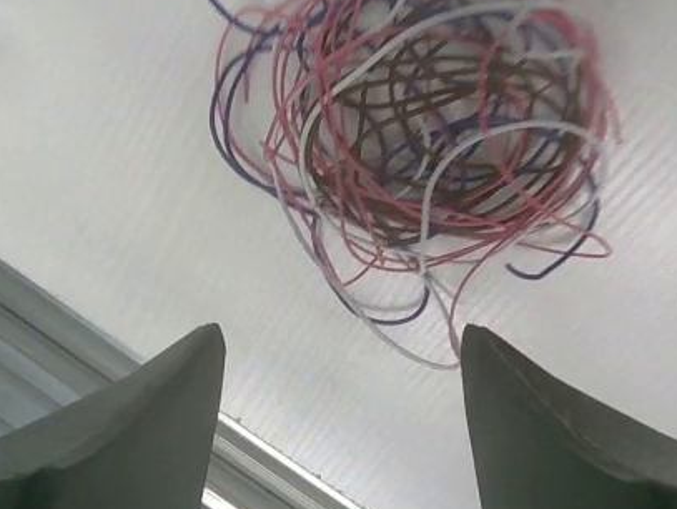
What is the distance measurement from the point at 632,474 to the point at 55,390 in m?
0.30

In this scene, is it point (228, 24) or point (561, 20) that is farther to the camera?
point (228, 24)

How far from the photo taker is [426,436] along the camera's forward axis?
0.28 metres

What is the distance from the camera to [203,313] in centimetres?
28.5

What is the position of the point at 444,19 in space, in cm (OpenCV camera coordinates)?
(3.8, -8.3, 23.2)

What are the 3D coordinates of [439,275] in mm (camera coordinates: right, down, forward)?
(40, 8, 257)

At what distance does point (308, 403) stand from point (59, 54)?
18.0cm

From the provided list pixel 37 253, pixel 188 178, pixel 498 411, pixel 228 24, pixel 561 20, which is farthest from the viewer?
pixel 37 253

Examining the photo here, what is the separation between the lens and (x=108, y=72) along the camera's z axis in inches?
10.40

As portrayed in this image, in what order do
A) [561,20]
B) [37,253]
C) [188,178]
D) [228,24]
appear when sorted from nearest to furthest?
[561,20], [228,24], [188,178], [37,253]

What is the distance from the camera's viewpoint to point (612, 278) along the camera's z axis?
244mm

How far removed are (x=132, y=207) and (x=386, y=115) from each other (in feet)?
0.38

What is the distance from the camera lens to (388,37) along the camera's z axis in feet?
0.78

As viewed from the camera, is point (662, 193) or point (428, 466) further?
point (428, 466)

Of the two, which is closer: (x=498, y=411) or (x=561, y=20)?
(x=498, y=411)

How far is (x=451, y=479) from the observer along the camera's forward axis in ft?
0.92

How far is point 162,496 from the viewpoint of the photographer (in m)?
0.10

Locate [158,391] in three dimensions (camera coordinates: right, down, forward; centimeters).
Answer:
(-2.8, 2.2, 10.2)

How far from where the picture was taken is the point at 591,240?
0.792ft

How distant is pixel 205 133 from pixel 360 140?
64 mm

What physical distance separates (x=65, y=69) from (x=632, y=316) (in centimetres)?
24.6

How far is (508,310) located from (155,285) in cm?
15.1

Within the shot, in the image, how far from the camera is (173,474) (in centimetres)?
10.6
